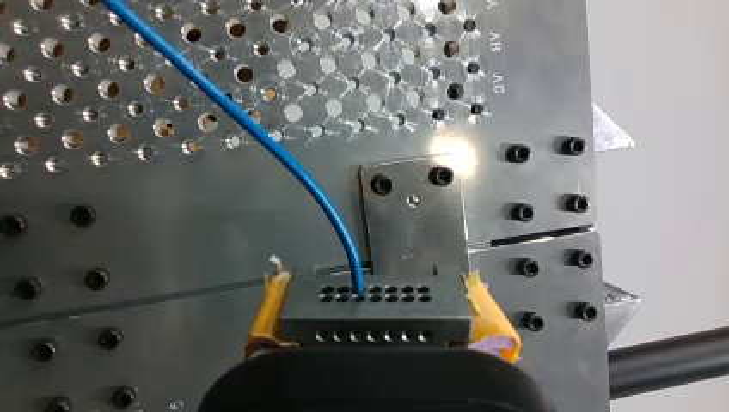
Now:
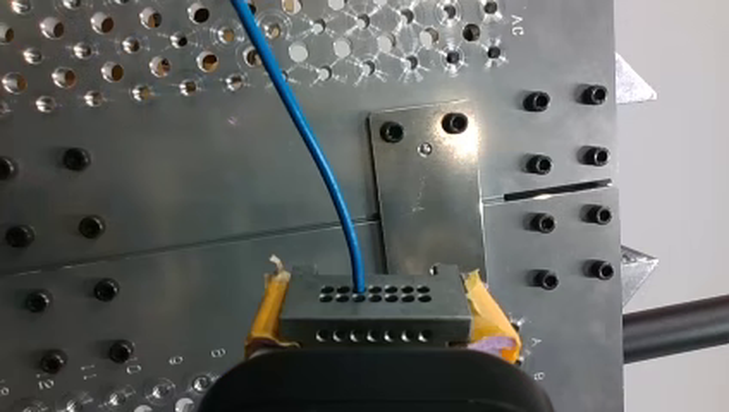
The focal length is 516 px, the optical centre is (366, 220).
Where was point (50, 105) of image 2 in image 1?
[59, 165]
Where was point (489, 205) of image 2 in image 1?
[476, 250]
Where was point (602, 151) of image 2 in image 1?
[582, 199]
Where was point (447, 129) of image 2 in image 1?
[434, 181]
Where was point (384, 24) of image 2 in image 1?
[373, 86]
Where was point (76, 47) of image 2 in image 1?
[84, 111]
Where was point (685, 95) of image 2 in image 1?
[662, 141]
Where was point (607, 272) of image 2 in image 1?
[591, 313]
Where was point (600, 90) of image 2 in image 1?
[579, 141]
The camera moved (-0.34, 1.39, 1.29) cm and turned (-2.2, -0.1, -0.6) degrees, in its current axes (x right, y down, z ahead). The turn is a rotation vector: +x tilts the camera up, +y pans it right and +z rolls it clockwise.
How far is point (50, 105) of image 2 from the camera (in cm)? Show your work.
In image 1: (59, 165)
Lens distortion: small
Without the rotation = (59, 165) rotated by (2.2, 0.1, 0.6) degrees = (59, 142)
Disparity in y = 142 − 105 = 37 px
Pixels from centre = 142 − 220 = -78 px
Depth = (focal length × move down − pixels from centre × move ahead) ÷ disparity = (516 × 1.39 − (-78) × 1.29) ÷ 37 = (717.24 − (-100.62)) ÷ 37 = 817.86 ÷ 37 = 22.1 cm
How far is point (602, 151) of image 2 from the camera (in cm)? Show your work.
In image 1: (582, 199)
Lens distortion: small
Without the rotation = (582, 199) rotated by (2.2, 0.1, 0.6) degrees = (584, 181)
Disparity in y = 181 − 151 = 30 px
Pixels from centre = 181 − 220 = -39 px
Depth = (focal length × move down − pixels from centre × move ahead) ÷ disparity = (516 × 1.39 − (-39) × 1.29) ÷ 30 = (717.24 − (-50.31)) ÷ 30 = 767.55 ÷ 30 = 25.6 cm
